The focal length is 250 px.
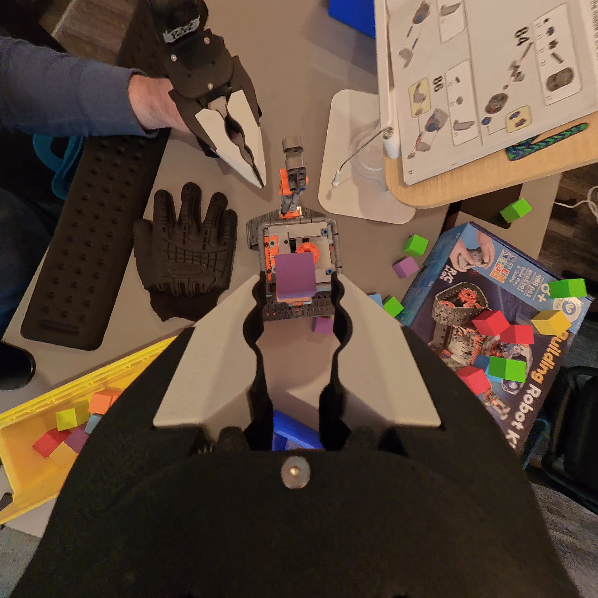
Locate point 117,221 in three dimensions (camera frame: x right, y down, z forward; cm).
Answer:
(-27.5, -11.7, 37.9)

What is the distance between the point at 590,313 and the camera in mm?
1544

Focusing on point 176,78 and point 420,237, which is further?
point 420,237

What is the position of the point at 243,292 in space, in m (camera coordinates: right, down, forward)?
(-0.025, -0.003, 0.112)

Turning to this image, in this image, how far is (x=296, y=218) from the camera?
0.301m

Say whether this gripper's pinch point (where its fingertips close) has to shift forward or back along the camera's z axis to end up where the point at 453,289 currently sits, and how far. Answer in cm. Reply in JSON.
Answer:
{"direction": "forward", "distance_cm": 21.2}

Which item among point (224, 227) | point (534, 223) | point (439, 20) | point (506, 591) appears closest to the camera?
point (506, 591)

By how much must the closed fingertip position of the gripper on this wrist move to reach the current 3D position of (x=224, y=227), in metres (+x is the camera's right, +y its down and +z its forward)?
(-0.117, -0.095, 0.236)

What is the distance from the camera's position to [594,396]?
1001 mm

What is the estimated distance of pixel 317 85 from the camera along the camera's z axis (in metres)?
0.441

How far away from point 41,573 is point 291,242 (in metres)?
0.292

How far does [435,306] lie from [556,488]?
5.588ft

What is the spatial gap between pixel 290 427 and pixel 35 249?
509 millimetres

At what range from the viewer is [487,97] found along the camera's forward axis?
0.206m

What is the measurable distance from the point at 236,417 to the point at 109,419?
3.1 centimetres

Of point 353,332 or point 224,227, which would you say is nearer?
point 353,332

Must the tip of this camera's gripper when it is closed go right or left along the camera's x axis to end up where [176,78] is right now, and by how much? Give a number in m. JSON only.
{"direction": "left", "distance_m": 0.133}

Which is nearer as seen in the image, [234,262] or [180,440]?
[180,440]

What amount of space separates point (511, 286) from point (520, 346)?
3.45 inches

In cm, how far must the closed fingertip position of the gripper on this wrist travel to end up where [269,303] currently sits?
19.8

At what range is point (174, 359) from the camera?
3.10 inches

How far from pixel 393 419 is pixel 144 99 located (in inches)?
18.08

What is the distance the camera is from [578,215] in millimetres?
1648

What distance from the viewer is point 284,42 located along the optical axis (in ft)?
1.455

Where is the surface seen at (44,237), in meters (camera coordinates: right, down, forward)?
(-0.450, -0.109, 0.443)

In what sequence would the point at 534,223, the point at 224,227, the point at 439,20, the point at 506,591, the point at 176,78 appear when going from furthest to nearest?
1. the point at 534,223
2. the point at 224,227
3. the point at 176,78
4. the point at 439,20
5. the point at 506,591

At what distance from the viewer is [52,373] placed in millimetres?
373
